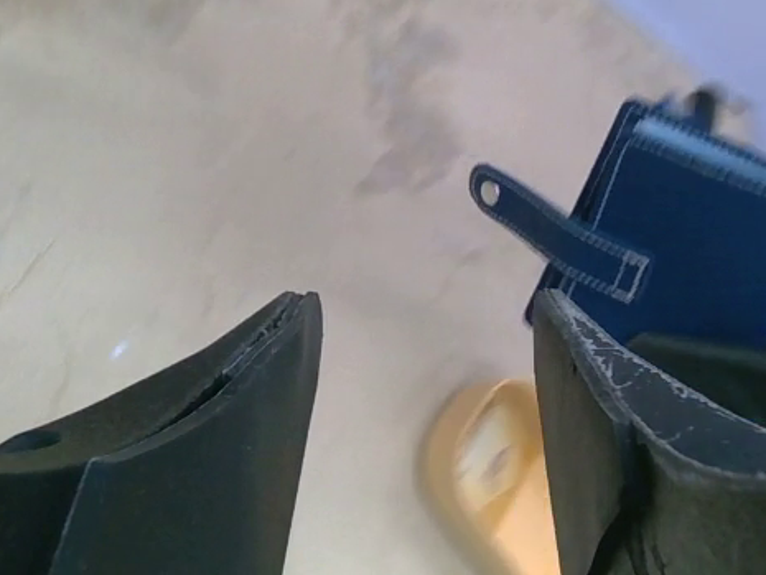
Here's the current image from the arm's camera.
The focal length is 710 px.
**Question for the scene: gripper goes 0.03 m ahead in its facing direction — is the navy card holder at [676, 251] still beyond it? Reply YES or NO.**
YES

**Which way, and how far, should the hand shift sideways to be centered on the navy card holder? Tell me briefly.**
Around 0.08 m right.

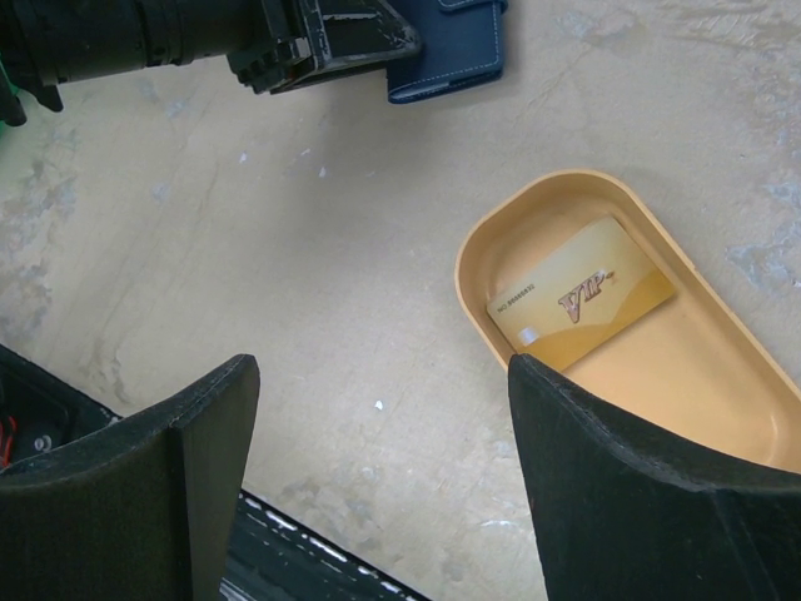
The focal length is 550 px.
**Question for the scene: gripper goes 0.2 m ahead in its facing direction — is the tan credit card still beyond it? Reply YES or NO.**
NO

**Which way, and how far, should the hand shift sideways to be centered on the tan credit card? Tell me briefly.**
Around 0.12 m right.

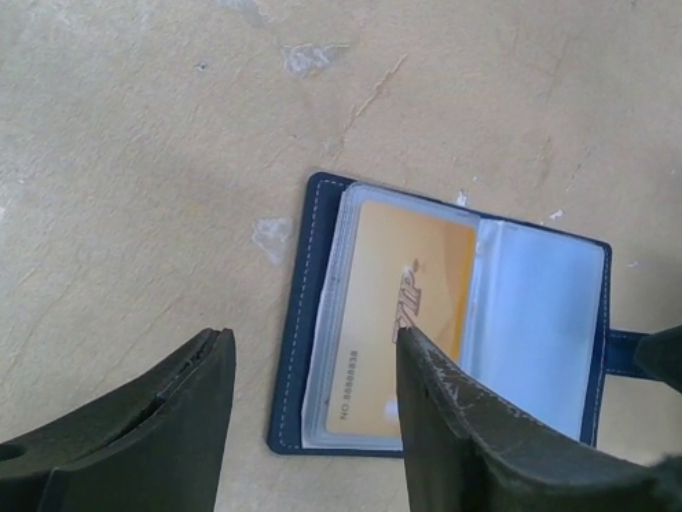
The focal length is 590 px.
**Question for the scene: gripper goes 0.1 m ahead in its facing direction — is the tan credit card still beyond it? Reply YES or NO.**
NO

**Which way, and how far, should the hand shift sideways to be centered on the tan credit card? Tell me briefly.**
Around 0.03 m right.

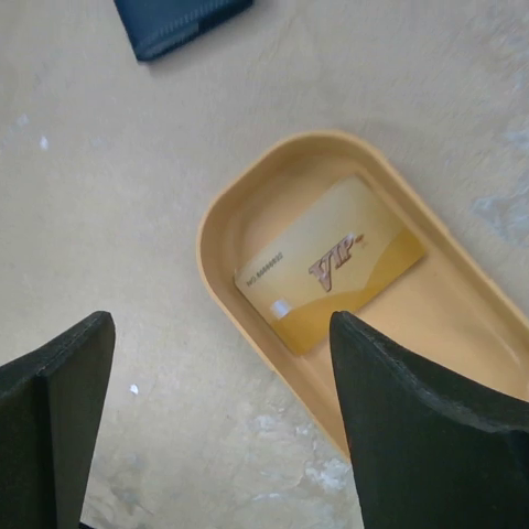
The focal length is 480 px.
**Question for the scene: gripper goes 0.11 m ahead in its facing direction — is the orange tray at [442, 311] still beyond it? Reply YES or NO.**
NO

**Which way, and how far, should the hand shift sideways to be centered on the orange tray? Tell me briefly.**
Around 0.11 m right.

